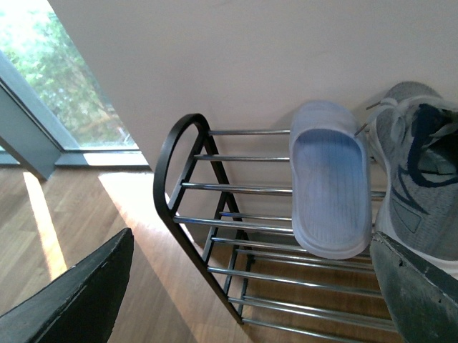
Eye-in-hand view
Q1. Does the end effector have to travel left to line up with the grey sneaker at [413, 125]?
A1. no

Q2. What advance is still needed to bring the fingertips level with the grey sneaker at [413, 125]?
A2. about 16.3 centimeters

